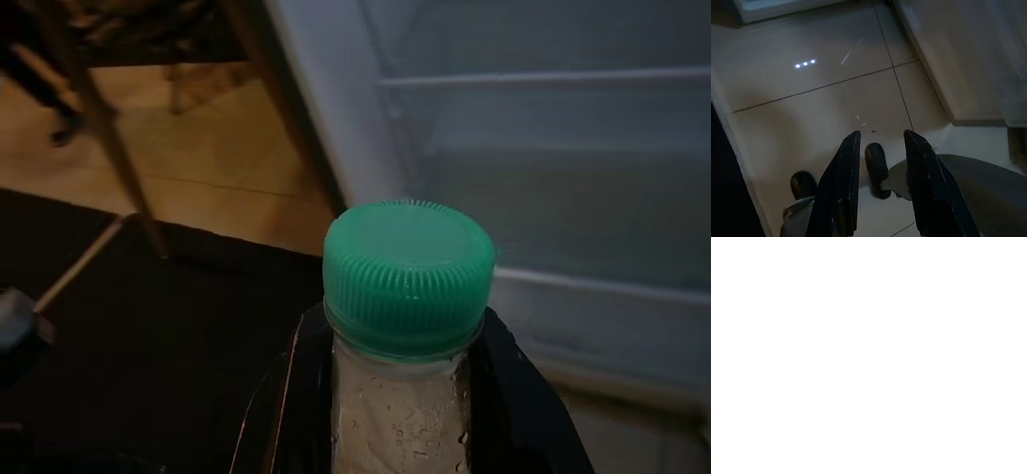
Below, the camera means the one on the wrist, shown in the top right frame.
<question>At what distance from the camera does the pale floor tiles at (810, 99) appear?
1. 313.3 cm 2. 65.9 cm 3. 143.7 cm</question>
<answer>2. 65.9 cm</answer>
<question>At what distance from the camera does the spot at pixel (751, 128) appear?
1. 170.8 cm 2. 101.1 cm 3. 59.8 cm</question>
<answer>3. 59.8 cm</answer>
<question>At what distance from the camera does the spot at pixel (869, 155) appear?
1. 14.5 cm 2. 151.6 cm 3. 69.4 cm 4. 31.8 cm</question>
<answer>3. 69.4 cm</answer>
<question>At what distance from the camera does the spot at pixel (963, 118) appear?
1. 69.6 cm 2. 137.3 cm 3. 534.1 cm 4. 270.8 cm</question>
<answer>1. 69.6 cm</answer>
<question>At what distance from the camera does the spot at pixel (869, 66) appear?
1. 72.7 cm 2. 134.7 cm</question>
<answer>1. 72.7 cm</answer>
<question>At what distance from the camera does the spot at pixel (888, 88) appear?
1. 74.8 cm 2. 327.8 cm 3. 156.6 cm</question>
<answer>1. 74.8 cm</answer>
